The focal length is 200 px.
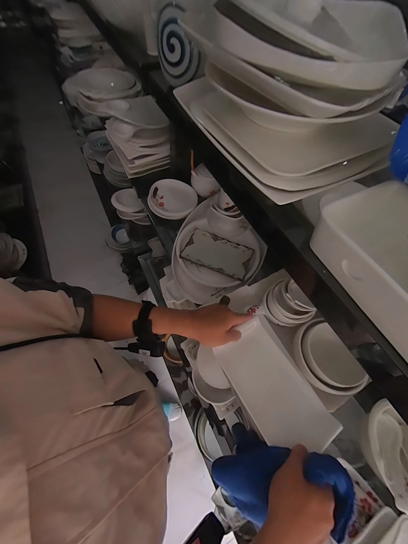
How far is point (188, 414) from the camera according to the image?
215.3cm

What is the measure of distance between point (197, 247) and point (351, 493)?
0.574 m

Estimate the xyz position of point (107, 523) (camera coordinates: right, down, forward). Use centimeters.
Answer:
(-8.6, 22.4, 18.2)

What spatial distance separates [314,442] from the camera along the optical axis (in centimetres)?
34.1

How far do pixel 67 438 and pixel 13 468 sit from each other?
0.062 metres

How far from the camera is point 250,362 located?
41.6 centimetres

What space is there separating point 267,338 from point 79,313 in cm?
36.6

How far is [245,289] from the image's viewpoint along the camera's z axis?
1.823ft

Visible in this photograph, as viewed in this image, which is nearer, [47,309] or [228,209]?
[47,309]

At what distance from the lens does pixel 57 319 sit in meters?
0.274

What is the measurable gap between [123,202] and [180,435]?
54.74 inches

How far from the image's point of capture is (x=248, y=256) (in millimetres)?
635

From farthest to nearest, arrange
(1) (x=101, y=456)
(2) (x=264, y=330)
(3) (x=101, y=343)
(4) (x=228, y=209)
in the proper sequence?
(4) (x=228, y=209), (2) (x=264, y=330), (3) (x=101, y=343), (1) (x=101, y=456)

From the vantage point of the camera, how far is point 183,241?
25.28 inches

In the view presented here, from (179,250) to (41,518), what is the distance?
0.538 m

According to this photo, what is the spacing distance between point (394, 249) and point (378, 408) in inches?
13.51

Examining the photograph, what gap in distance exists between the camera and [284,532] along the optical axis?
0.252 meters

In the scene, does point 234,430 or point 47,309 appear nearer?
point 47,309

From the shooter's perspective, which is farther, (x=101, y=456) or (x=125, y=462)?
(x=125, y=462)

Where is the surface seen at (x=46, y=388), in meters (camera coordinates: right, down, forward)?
(-0.152, 0.112, 0.197)

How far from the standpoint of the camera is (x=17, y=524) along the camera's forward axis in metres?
0.123

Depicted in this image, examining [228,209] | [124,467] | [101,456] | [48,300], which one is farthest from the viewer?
[228,209]

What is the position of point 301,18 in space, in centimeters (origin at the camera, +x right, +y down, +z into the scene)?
(12.1, -31.5, 25.4)
